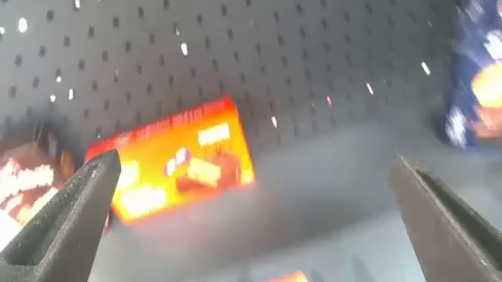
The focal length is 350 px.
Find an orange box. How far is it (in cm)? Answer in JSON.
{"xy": [185, 153], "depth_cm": 37.9}
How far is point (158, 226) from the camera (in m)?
0.41
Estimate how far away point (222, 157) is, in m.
0.39
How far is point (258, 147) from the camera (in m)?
0.45
